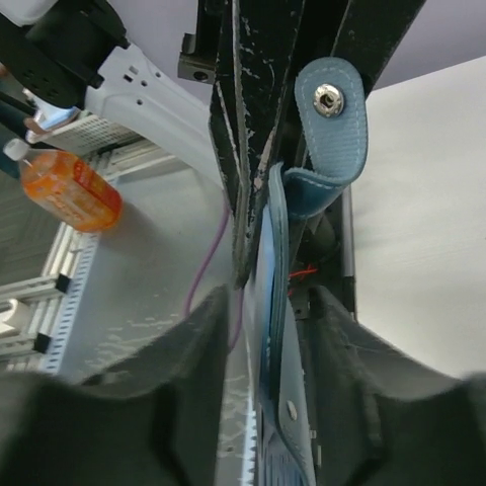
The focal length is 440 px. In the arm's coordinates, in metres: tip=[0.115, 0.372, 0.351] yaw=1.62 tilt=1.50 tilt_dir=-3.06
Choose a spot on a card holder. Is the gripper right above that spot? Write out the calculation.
Card holder: pixel (277, 258)
Spot straight below the gripper: (422, 451)
Gap right in the picture ≈ 0.015 m, after correcting for the viewing angle (in raw pixels, the point is left of the landing spot)
Gap up in the picture ≈ -0.006 m, after correcting for the viewing angle (in raw pixels, the point is above the landing spot)
Picture right, in the arm's axes = (cos(yaw), sin(yaw)) = (cos(1.62), sin(1.62)) = (-0.049, 0.999)
Picture up, in the arm's axes = (-sin(yaw), cos(yaw)) = (-0.999, -0.049)
Move = gap right * picture right + gap up * picture up = 0.015 * (-0.049, 0.999) + (-0.006) * (-0.999, -0.049) = (0.005, 0.015) m
New position = tip + move = (0.115, 0.372) + (0.005, 0.015) = (0.120, 0.387) m
Distance to move = sqrt(0.005^2 + 0.015^2) = 0.016 m
Lined up (within 0.02 m)? 0.016 < 0.02, so yes
